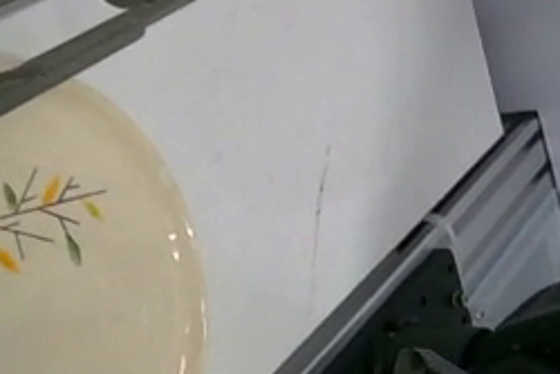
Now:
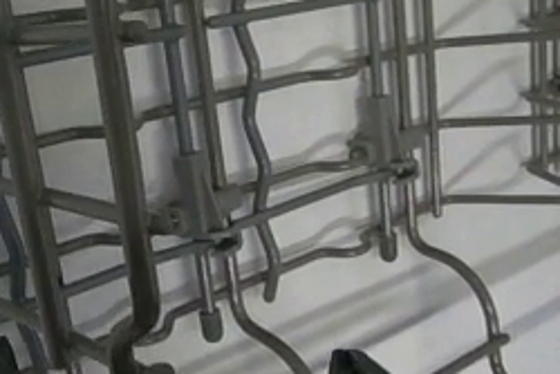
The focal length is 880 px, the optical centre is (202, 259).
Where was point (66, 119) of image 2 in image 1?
out of view
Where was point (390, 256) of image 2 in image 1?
out of view
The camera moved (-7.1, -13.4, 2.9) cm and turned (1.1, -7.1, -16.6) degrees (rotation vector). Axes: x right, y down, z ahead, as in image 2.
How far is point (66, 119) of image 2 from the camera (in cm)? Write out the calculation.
Match in image 1: out of view, so can't triangulate
Estimated depth ≈ 22.9 cm
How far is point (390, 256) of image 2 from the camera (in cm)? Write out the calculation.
Match in image 1: out of view, so can't triangulate
Estimated depth ≈ 31.2 cm
